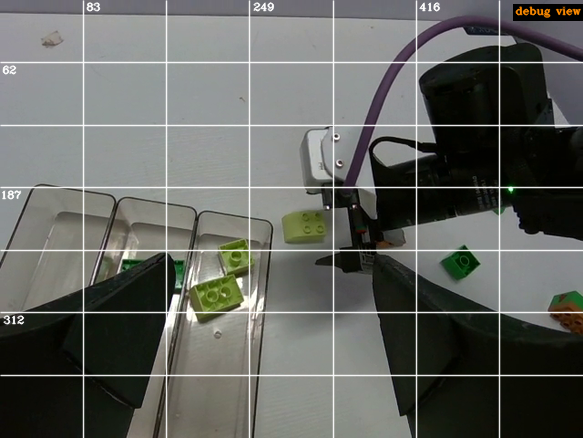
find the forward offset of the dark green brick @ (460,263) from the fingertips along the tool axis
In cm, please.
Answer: 16.6 centimeters
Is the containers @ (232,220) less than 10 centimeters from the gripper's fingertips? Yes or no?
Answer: no
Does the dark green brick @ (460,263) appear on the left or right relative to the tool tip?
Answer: right
